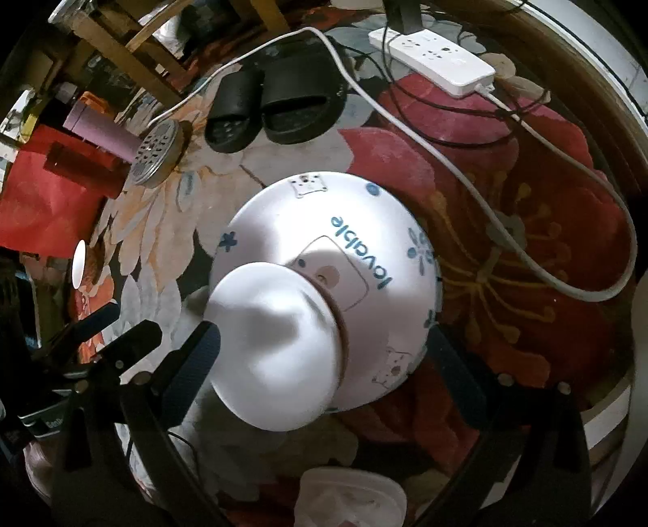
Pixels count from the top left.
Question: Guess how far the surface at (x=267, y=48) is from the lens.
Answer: 321 millimetres from the camera.

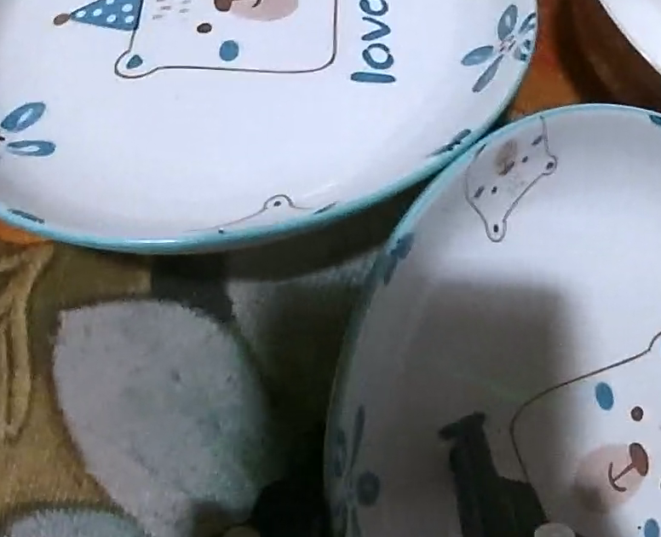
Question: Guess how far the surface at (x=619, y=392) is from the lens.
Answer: 132 millimetres from the camera.

